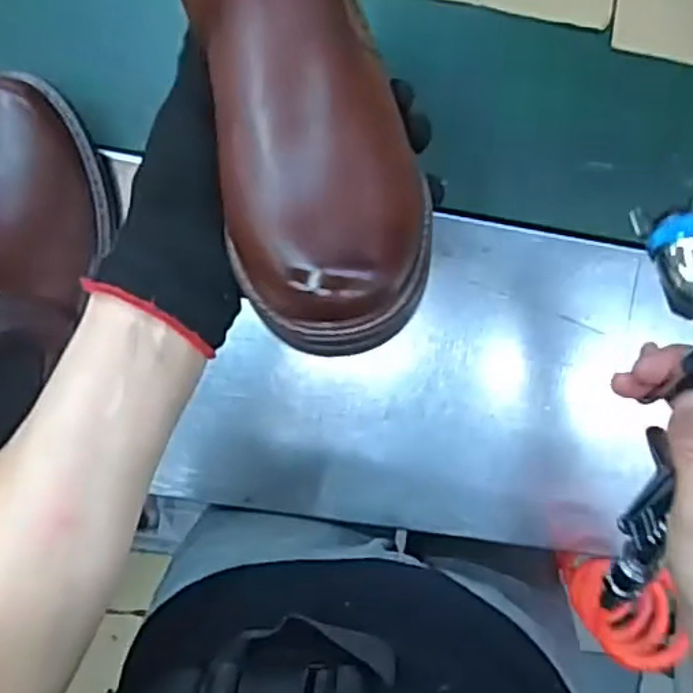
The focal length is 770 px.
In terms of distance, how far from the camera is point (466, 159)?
58.1cm

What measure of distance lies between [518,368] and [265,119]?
1.004 ft

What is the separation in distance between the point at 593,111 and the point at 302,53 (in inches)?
12.24

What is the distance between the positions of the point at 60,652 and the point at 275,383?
25.7cm

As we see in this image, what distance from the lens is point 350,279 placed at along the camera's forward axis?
0.30 m

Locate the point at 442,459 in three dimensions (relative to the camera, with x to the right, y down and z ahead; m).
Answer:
(0.076, 0.084, 0.569)

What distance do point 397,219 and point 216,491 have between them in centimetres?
32.6

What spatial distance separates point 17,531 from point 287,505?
0.25m

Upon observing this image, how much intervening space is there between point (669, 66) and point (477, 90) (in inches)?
5.65

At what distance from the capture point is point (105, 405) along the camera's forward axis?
0.35 metres

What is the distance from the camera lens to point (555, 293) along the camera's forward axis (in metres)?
0.55

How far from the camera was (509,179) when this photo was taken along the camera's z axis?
22.64 inches

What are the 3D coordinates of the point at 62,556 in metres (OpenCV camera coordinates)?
(-0.111, 0.085, 0.341)

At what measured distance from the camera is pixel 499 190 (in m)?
0.58

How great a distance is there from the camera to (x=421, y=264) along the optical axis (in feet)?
1.06

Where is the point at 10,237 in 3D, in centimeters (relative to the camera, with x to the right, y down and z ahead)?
(-19.3, -6.6, 50.9)

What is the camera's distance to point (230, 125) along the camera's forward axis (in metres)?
0.32

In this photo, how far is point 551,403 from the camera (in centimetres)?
55.8
